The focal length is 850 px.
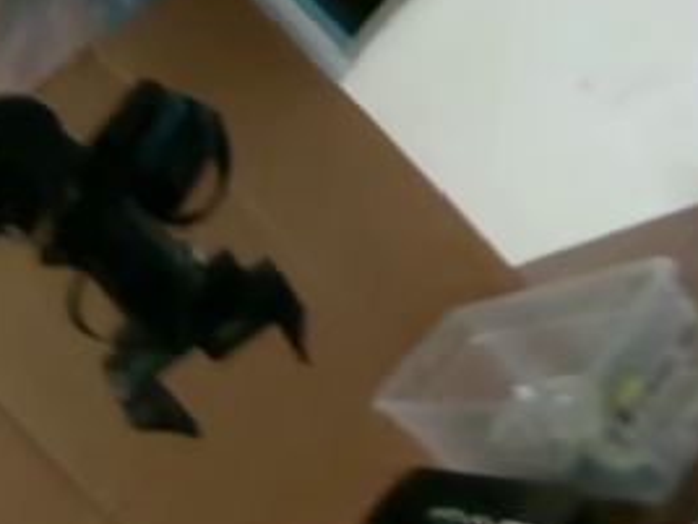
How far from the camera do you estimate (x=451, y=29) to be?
92.4 centimetres

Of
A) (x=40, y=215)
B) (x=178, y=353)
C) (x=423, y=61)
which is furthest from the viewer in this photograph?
(x=423, y=61)

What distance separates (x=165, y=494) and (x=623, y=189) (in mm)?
629

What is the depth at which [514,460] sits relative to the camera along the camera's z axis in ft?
2.136

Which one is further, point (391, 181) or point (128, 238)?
point (391, 181)

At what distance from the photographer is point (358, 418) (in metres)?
1.096

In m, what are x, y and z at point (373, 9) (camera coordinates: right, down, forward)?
(0.027, -0.296, 0.988)

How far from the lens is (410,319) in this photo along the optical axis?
1.140 meters

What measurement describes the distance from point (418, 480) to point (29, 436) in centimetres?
48.3

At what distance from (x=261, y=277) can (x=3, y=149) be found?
18.8cm

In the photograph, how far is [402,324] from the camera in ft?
3.729

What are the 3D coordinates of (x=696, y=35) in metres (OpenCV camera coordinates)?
(0.289, -0.190, 0.729)

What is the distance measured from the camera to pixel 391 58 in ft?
3.390

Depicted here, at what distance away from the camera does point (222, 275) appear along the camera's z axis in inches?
21.73

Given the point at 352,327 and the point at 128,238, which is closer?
the point at 128,238

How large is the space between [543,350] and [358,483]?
30.9 cm

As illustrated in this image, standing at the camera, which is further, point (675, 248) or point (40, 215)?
point (675, 248)

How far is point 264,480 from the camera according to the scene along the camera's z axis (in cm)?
104.9

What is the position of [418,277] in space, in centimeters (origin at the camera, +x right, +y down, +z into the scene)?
(8.9, 2.0, 115.2)

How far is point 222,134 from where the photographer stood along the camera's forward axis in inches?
22.86

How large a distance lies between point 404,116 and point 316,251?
0.688 ft

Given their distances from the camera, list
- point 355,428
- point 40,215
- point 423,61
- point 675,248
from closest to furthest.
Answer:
1. point 40,215
2. point 675,248
3. point 423,61
4. point 355,428

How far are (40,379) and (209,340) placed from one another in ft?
1.734
